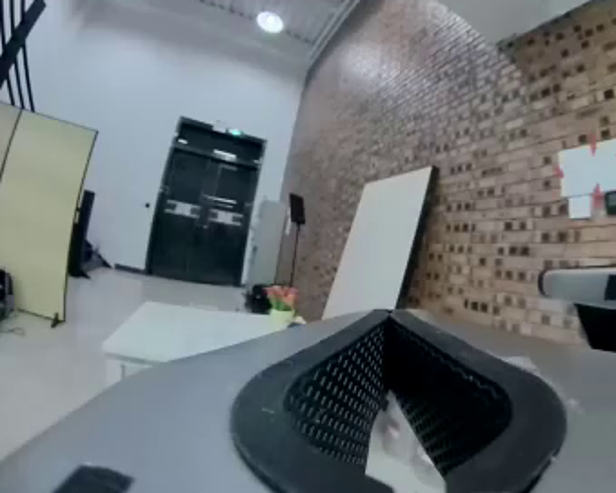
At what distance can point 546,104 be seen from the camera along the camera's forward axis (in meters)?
0.88

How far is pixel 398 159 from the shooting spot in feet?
6.83

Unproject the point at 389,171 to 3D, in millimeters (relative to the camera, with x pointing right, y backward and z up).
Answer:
(676, -2185, 618)

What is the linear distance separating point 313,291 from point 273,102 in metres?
4.80

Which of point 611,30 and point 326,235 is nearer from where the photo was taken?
point 611,30

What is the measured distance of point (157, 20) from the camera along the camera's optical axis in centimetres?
495.2

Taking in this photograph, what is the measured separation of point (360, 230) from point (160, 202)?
16.313 ft

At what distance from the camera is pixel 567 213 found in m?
0.83

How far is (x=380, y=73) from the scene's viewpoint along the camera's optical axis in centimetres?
252.4

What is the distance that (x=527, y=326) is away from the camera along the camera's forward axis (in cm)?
101.0

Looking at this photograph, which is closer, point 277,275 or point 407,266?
point 407,266

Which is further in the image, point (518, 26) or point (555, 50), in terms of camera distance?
point (518, 26)

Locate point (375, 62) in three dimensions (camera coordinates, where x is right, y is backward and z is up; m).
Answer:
(0.704, -2.689, 2.141)

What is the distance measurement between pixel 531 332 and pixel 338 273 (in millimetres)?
1564

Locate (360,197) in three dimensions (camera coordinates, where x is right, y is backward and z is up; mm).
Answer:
(504, -2633, 471)

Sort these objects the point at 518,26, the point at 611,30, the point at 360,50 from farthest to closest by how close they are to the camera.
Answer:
the point at 360,50 → the point at 518,26 → the point at 611,30

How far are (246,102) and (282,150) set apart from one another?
139.8 cm

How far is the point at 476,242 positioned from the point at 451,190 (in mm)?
392

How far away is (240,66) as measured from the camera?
5.74 m

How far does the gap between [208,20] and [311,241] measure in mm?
5834

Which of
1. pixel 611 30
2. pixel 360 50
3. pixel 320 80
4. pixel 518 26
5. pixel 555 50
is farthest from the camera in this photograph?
pixel 320 80

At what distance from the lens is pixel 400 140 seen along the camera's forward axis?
2.07 m

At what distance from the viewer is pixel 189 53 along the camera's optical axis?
5337 mm
